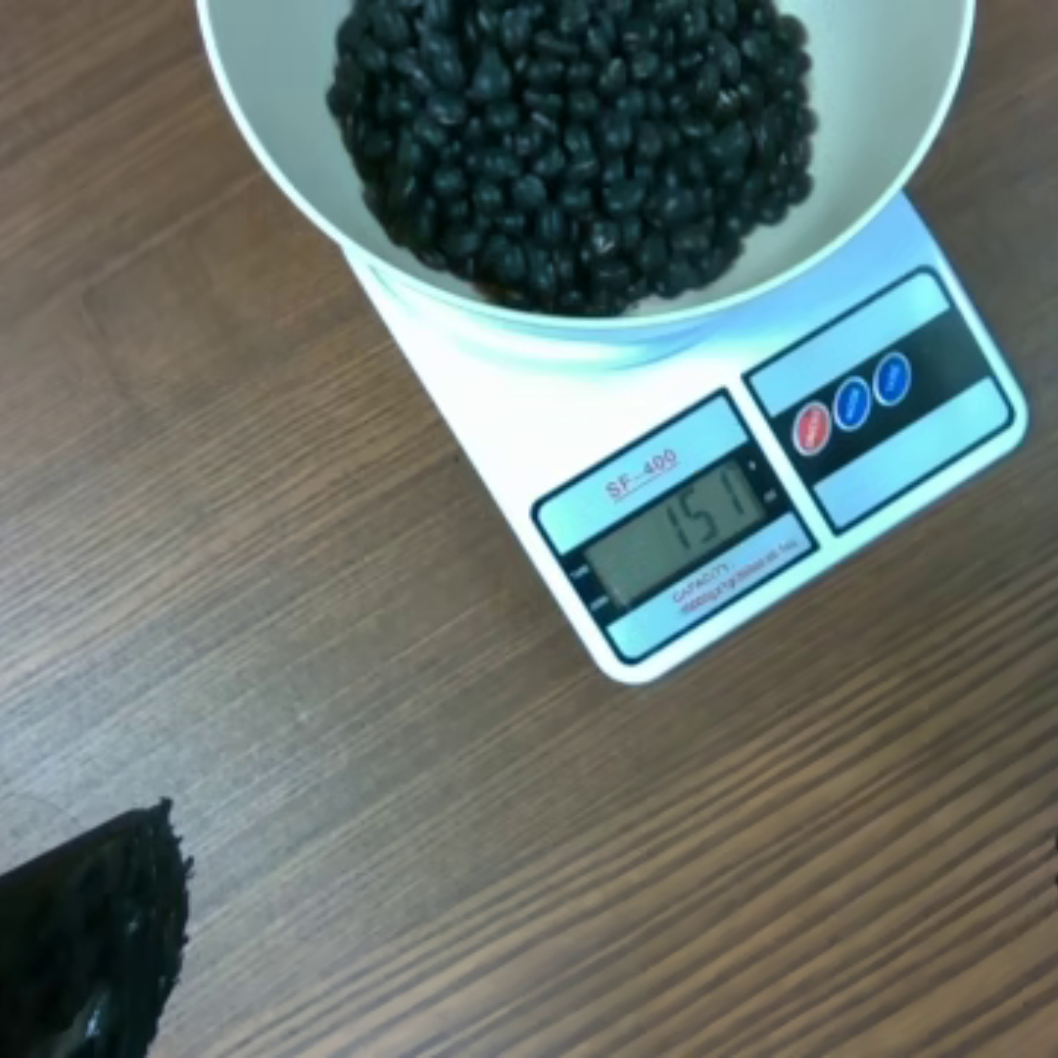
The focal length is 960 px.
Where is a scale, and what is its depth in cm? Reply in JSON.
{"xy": [695, 471], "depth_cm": 27.8}
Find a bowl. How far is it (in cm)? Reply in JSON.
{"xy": [886, 42], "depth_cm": 23.8}
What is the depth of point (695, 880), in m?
0.29
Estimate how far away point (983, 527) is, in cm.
30.3
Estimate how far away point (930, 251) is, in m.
0.28
